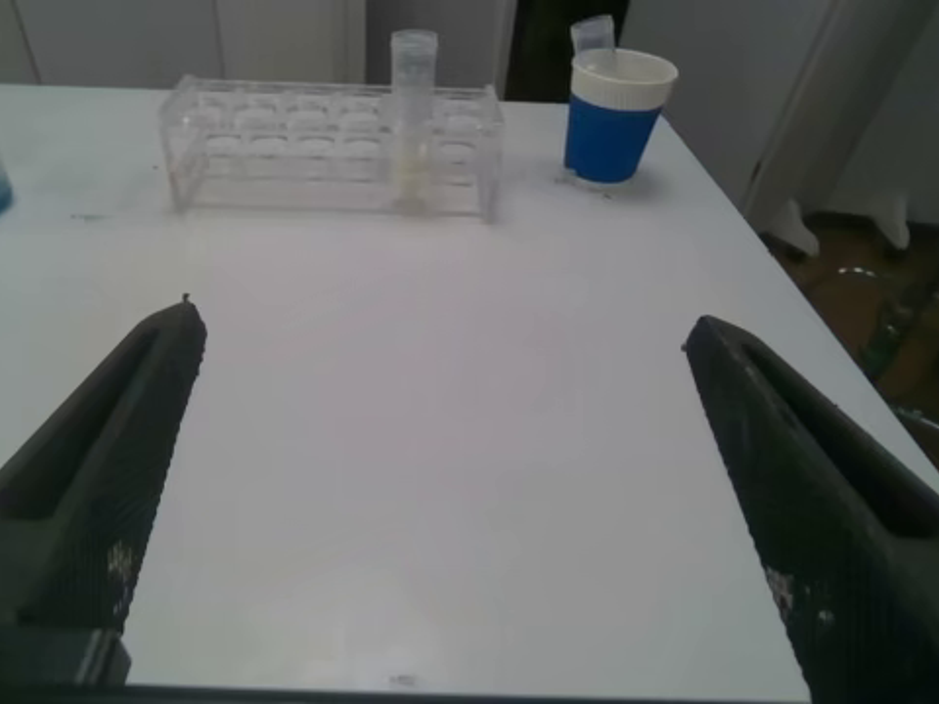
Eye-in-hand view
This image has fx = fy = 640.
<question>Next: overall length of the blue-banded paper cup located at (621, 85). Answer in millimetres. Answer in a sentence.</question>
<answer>In the real world, the longest dimension of the blue-banded paper cup located at (621, 85) is about 106 mm.</answer>
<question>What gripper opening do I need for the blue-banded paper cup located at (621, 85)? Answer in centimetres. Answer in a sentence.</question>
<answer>The real width of the blue-banded paper cup located at (621, 85) is roughly 6.4 cm.</answer>
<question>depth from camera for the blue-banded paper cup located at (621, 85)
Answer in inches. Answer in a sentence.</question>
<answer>The range from the camera to the blue-banded paper cup located at (621, 85) is 17.8 in.</answer>
